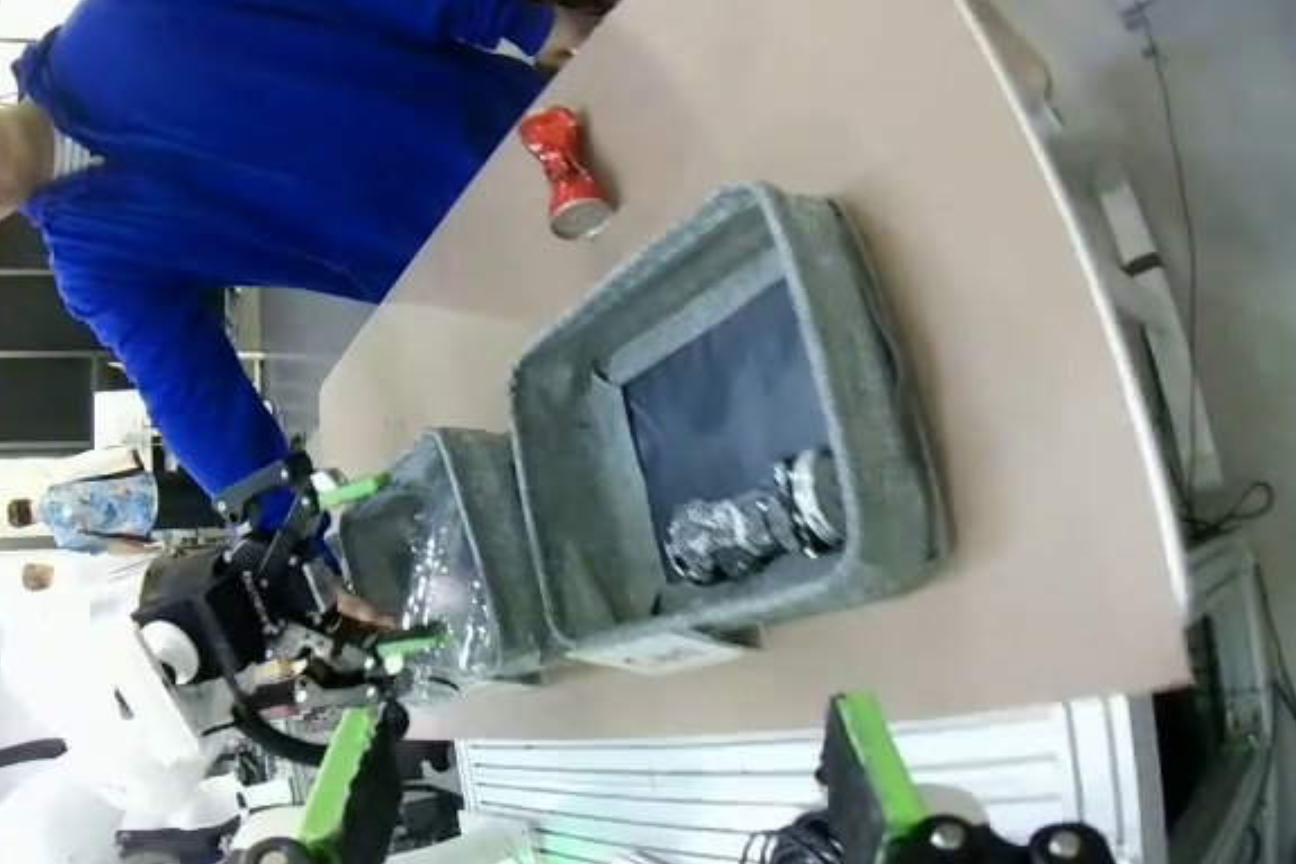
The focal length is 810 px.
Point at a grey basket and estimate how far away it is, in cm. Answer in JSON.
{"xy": [597, 604], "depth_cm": 59.2}
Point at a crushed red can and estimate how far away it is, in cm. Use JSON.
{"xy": [581, 210], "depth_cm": 62.6}
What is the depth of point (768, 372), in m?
0.50
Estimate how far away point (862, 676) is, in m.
0.46
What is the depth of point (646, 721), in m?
0.63
